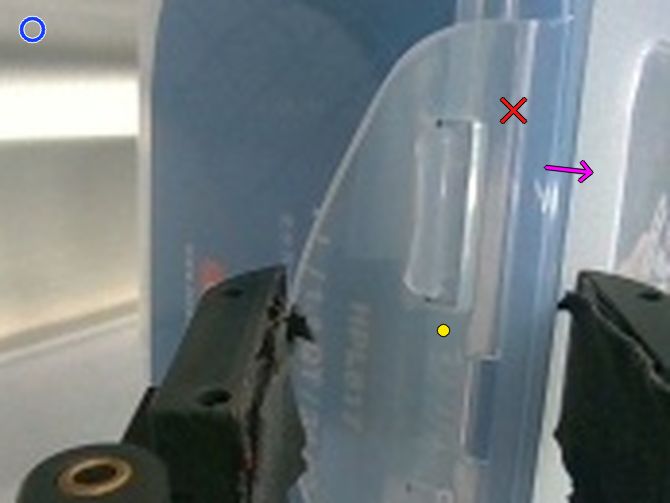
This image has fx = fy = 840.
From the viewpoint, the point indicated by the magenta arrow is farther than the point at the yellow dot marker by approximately 3.1 cm.
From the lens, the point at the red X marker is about 10.2 cm away.
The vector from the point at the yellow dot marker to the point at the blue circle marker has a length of 20.1 cm.
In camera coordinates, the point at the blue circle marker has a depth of 26.4 cm.
